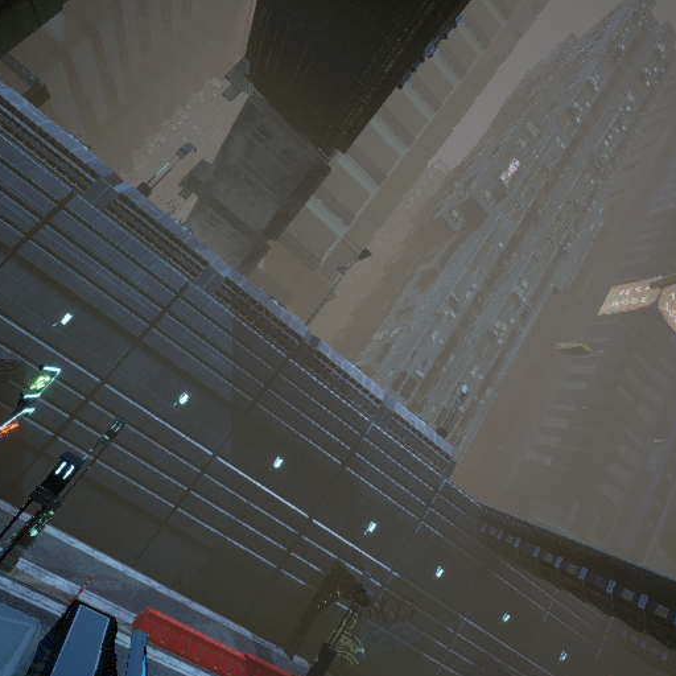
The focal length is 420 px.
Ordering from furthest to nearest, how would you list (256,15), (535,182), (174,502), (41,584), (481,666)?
1. (535,182)
2. (481,666)
3. (174,502)
4. (256,15)
5. (41,584)

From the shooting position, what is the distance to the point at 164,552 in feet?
63.4

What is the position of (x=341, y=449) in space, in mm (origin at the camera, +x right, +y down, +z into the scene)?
(199, 6108, 22668)

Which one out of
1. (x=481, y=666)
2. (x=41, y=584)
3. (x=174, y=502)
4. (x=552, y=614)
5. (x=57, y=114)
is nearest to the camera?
(x=41, y=584)

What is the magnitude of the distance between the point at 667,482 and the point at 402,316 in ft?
128

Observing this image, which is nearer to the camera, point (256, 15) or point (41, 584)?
point (41, 584)

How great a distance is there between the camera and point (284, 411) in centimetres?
2175

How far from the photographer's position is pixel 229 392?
20867 millimetres

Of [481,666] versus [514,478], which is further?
[514,478]

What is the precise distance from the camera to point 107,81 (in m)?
40.6

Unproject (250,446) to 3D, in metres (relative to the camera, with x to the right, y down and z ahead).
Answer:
(-4.40, 5.54, 21.17)

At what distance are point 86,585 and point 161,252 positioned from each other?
46.8ft

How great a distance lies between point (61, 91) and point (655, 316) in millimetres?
71064

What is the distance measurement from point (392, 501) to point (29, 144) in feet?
81.3

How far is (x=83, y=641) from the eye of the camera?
465 cm

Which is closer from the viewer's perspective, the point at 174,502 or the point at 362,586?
the point at 362,586

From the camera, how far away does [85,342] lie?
1908 centimetres

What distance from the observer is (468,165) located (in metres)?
59.2

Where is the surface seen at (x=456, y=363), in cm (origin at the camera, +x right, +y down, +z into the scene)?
(1260, 284, 4447)

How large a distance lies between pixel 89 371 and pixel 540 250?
46881 mm

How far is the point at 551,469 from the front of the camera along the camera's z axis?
52.2 meters

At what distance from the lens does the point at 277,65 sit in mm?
17848

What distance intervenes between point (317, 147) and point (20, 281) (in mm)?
14318
